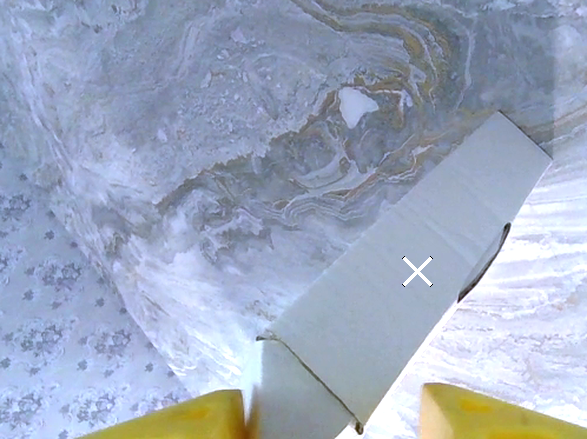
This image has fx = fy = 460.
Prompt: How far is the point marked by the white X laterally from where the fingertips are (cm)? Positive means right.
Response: 2.1

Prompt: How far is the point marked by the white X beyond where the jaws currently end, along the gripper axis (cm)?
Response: 3.2

